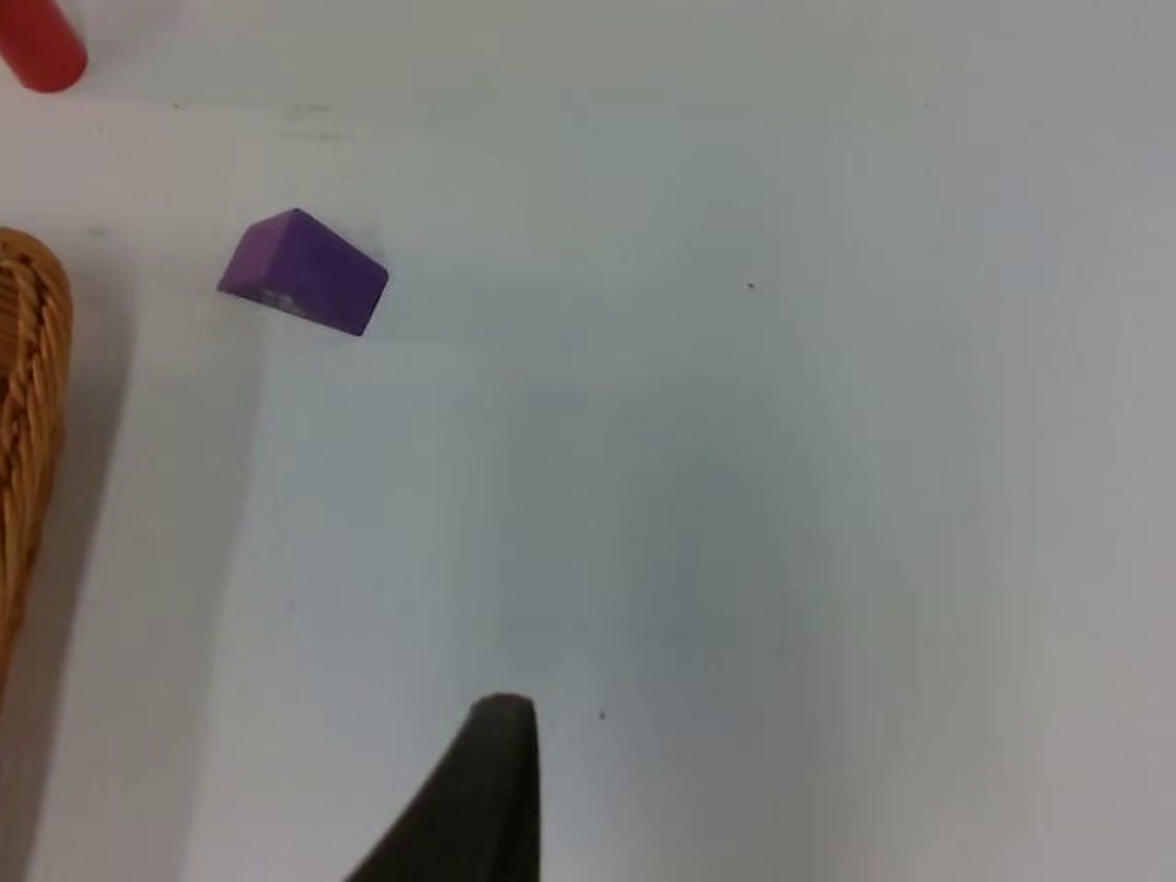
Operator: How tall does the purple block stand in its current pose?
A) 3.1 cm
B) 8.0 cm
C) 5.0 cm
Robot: A
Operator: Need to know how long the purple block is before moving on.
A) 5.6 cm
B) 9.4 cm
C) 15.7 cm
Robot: A
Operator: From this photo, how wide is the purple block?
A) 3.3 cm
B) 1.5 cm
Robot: A
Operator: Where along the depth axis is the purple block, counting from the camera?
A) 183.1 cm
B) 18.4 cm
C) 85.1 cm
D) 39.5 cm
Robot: D
